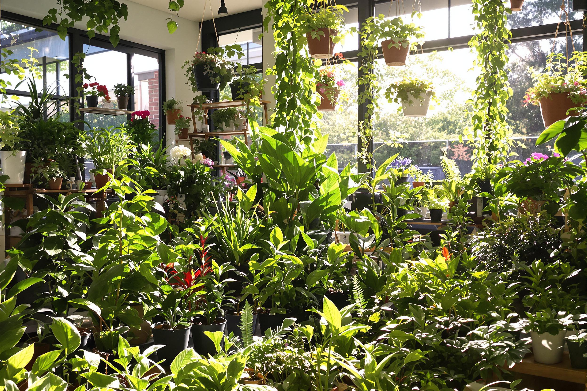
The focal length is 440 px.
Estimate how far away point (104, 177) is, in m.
3.896
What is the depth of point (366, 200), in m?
2.611
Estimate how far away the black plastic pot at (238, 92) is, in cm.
477.0
